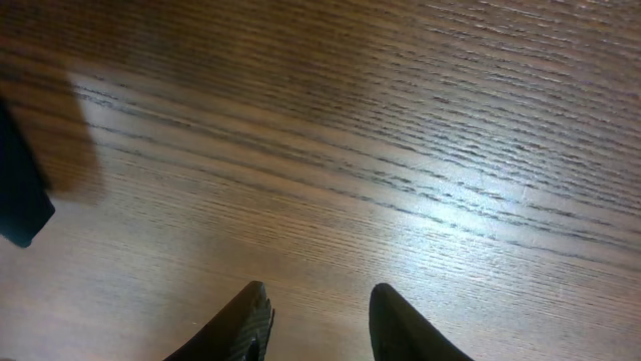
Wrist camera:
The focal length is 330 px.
Prompt: If we only count the gripper's forward direction, how far is the dark fabric near [27, 210] from the fingertips? I need it in centimeters.
Response: 5.1cm

Prompt: does the gripper need to shift left to line up with the dark fabric near [27, 210]
(Y/N)
Response: Y

